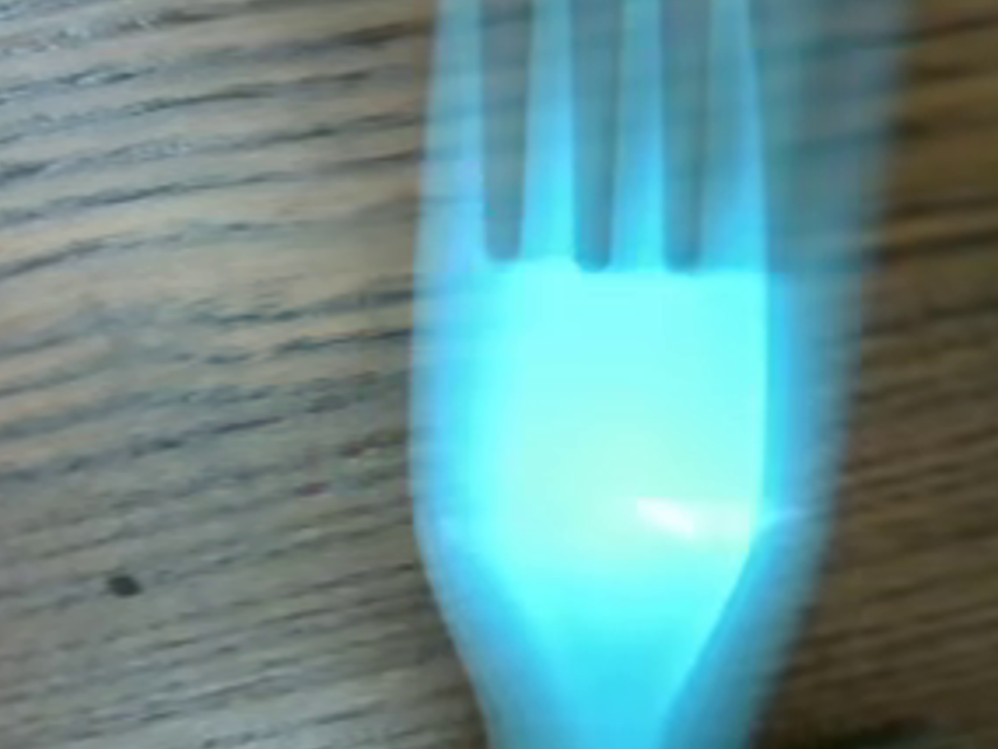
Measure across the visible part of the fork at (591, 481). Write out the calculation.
Real size: about 3.2 cm
Edge pixels: (414, 465), (829, 504)
Apparent size = sqrt((829 - 414)^2 + (504 - 465)^2) = 417 px
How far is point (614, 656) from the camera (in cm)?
8.5
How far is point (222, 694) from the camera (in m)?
0.094
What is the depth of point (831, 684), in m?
0.093
